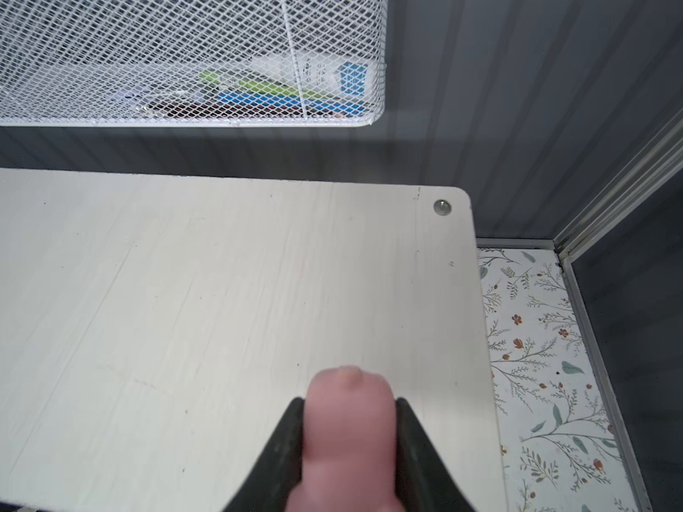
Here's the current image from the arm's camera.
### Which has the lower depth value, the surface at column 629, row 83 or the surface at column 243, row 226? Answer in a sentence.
Between the surface at column 629, row 83 and the surface at column 243, row 226, the one closer to the camera is the surface at column 243, row 226.

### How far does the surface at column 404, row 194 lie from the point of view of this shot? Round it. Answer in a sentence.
From the viewpoint of this photo, the surface at column 404, row 194 is 21 centimeters away.

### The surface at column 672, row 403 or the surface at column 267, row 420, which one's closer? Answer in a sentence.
In the depth comparison of the surface at column 267, row 420 and the surface at column 672, row 403, the closer one is the surface at column 267, row 420.

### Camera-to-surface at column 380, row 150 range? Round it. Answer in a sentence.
In camera coordinates, the surface at column 380, row 150 has a depth of 44 centimeters.

